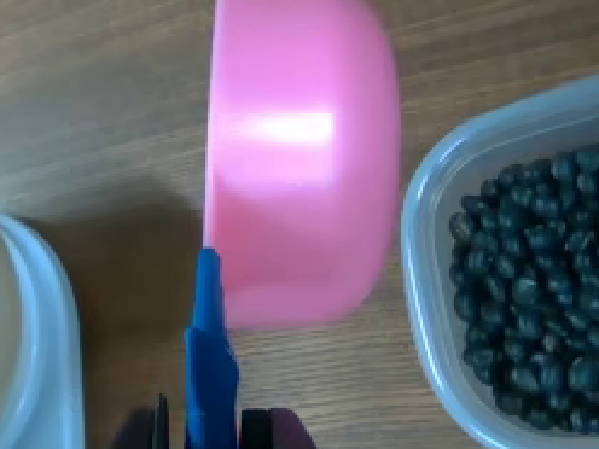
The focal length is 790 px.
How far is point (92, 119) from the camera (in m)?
0.43
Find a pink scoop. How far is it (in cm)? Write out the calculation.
Position in the image: (303, 199)
Opposite edges: (209, 143), (397, 152)
Size in pixels = √((397 - 209)² + (152 - 143)²) = 188 px
True size ≈ 3.2 cm
Depth = focal length · true size / size in pixels = 790 · 3.2 / 188 = 13.4 cm
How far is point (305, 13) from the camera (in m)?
0.14
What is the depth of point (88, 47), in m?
0.45
